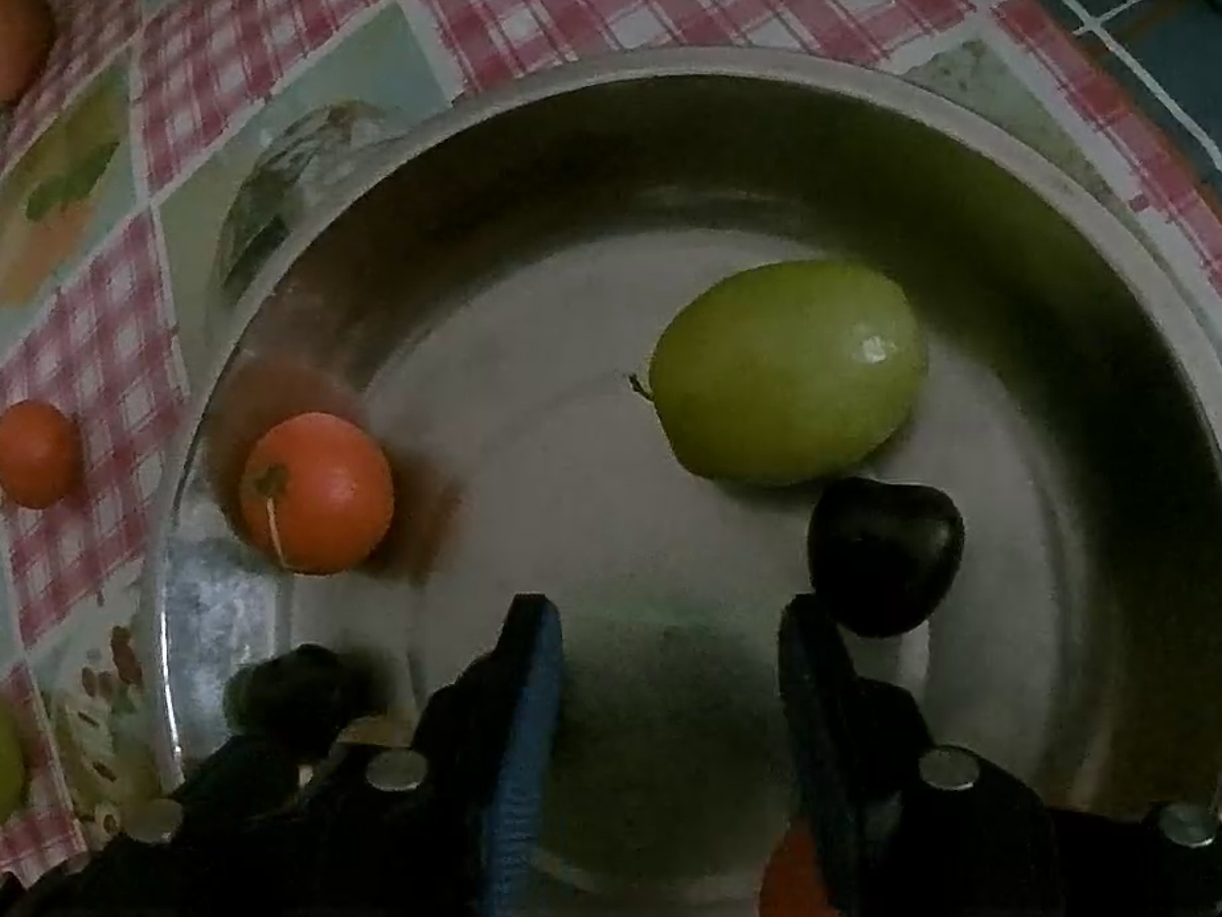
Q: Which half, top or bottom, does the orange at (318, 490) occupy after the frame is given a three-quarter turn clockwise?
A: bottom
Q: Suppose you stand behind the camera facing the same way. Which shoulder, left or right, is the orange at (318, 490) farther from?
A: right
